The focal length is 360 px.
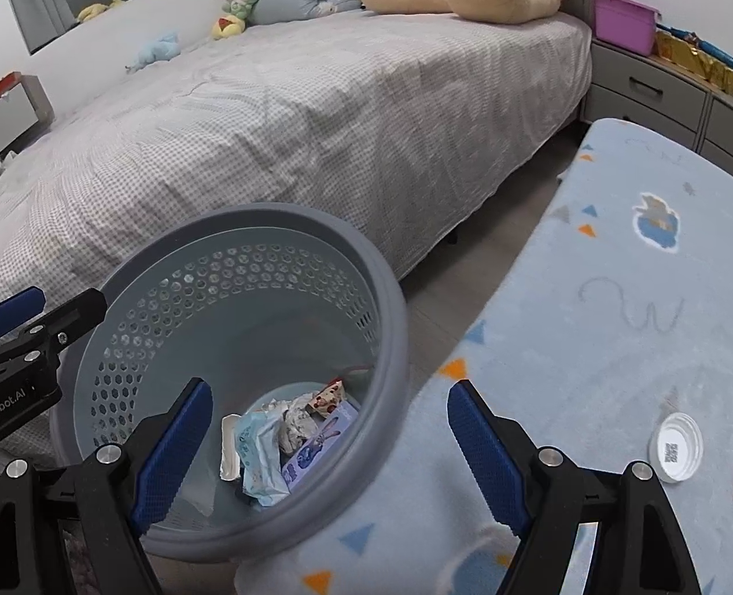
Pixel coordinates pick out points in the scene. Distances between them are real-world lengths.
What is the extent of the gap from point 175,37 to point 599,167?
1682mm

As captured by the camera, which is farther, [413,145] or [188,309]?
[413,145]

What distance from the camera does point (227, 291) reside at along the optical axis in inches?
13.01

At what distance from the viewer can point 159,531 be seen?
0.124m

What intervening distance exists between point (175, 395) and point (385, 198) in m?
0.399

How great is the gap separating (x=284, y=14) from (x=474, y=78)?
1004 mm

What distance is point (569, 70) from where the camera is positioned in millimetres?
748

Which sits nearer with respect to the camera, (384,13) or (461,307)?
(461,307)

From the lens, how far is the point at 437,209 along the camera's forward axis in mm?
655

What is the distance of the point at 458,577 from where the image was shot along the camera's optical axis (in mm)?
123

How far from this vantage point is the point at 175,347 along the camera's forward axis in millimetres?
321

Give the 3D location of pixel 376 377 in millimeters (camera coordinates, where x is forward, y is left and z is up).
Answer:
(167, -5, -38)

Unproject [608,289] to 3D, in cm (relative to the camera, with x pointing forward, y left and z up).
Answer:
(21.1, -17.4, 0.5)

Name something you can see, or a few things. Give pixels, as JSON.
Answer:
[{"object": "white cap", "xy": [676, 447]}]

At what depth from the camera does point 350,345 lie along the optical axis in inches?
13.29

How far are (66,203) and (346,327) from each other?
1.128 feet

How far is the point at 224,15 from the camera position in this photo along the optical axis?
113.2 centimetres

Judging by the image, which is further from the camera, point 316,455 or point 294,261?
point 316,455
